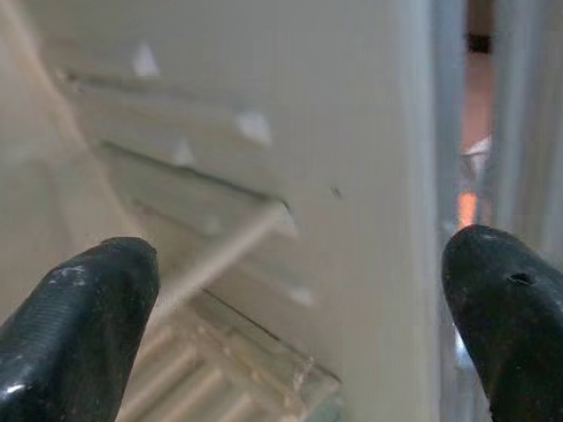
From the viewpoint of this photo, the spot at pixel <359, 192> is 21.2 centimeters away.
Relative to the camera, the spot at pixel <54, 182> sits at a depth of 40.3 centimeters.
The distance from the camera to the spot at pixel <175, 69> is 24.8 centimeters.
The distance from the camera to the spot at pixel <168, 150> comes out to 30.9 centimeters.
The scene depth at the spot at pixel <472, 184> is 17.7 centimeters.
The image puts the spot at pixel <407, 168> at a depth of 18.5 centimeters.
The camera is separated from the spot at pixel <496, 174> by 16.8 centimeters.
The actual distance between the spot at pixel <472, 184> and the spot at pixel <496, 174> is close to 1.1 centimeters.
